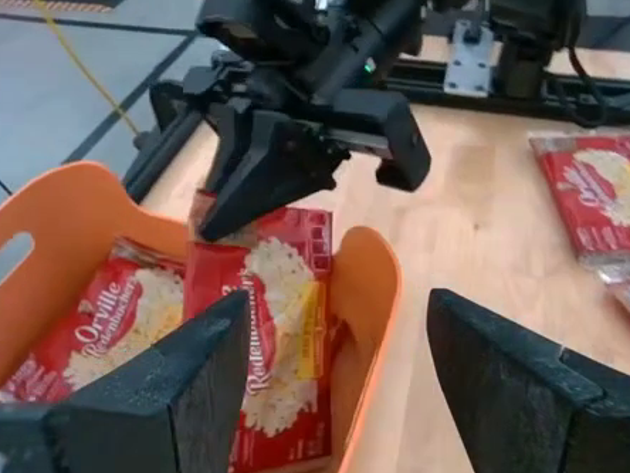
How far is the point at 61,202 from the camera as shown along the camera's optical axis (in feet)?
1.12

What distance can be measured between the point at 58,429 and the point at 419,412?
1.066ft

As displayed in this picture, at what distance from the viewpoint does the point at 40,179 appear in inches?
12.77

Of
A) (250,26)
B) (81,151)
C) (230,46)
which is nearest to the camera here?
(250,26)

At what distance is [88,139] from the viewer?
205.9cm

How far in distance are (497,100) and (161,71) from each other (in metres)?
2.28

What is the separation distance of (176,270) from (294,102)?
183 millimetres

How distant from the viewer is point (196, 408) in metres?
0.07

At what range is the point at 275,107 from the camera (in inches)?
10.12

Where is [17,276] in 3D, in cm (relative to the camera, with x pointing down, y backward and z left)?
(2.9, -33.2, 22.1)

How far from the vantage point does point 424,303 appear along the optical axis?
1.264ft

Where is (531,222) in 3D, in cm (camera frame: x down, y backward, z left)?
(-1.3, -43.8, -20.3)

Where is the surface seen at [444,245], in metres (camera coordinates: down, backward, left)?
(0.008, -0.425, -0.118)

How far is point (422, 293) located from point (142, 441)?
36.1cm

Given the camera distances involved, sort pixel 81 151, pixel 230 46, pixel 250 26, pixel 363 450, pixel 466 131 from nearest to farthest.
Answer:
pixel 250 26 → pixel 230 46 → pixel 363 450 → pixel 466 131 → pixel 81 151

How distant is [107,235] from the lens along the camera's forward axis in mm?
374

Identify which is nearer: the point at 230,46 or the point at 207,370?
the point at 207,370

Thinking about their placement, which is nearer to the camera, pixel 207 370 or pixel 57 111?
pixel 207 370

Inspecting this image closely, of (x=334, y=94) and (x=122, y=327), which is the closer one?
(x=334, y=94)

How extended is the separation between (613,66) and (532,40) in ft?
0.61

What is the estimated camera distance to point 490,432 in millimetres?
81

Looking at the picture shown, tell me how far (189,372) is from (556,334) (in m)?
0.36

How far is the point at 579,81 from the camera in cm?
55.0
